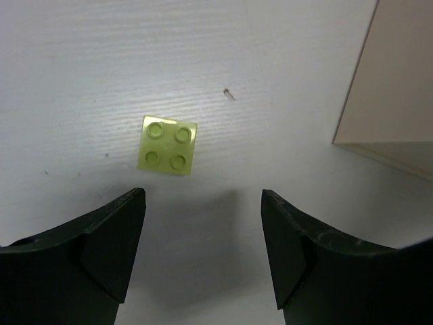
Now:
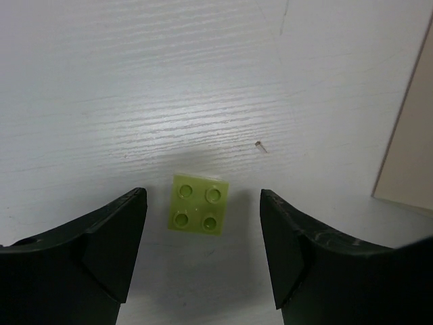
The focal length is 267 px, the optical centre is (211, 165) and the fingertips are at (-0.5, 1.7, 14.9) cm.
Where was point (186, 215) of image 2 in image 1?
[156, 153]
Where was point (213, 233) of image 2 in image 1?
[183, 174]
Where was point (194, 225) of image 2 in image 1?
[164, 162]
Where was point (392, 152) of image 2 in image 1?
[350, 100]
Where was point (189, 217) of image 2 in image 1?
[158, 154]
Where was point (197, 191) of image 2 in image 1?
[167, 131]
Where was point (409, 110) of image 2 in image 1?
[365, 61]
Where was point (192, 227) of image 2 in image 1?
[162, 165]
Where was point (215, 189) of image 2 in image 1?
[184, 128]
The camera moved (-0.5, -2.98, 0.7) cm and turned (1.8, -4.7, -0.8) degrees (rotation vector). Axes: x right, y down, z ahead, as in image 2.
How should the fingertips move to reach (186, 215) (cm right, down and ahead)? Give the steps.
Same point in image 1: (156, 153)
Lens distortion: small
Without the rotation = (156, 153) rotated by (-1.8, 4.7, 0.8) degrees = (179, 161)
Parallax in y = 161 - 215 = -54 px
Pixels from centre = 161 - 165 = -4 px
Depth = (focal length * move down - pixels from centre * move ahead) / parallax = (267 * (-2.98) - (-4) * 0.7) / (-54) = (-795.66 - (-2.8)) / (-54) = -792.86 / (-54) = 14.7 cm
Right of the camera = (x - centre x) * depth / focal length = (186 - 211) * 14.7 / 267 = -1.4 cm
Down from the camera = (y - centre y) * depth / focal length = (215 - 165) * 14.7 / 267 = 2.8 cm
Offset = (right, down, depth) - fingertips = (-1.4, 2.8, 14.7) - (-0.5, 1.7, 14.9) = (-0.9, 1.1, -0.2) cm
Would the fingertips close on that exact spot? yes
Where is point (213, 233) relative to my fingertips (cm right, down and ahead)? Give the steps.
Same point in image 1: (183, 174)
Lens distortion: small
Without the rotation = (183, 174) rotated by (-1.8, 4.7, 0.8) degrees = (205, 182)
Parallax in y = 182 - 233 = -51 px
Pixels from centre = 182 - 165 = 17 px
Depth = (focal length * move down - pixels from centre * move ahead) / parallax = (267 * (-2.98) - 17 * 0.7) / (-51) = (-795.66 - 11.9) / (-51) = -807.56 / (-51) = 15.8 cm
Right of the camera = (x - centre x) * depth / focal length = (213 - 211) * 15.8 / 267 = 0.1 cm
Down from the camera = (y - centre y) * depth / focal length = (233 - 165) * 15.8 / 267 = 4.0 cm
Offset = (right, down, depth) - fingertips = (0.1, 4.0, 15.8) - (-0.5, 1.7, 14.9) = (0.6, 2.3, 0.9) cm
Would the fingertips close on that exact spot? no
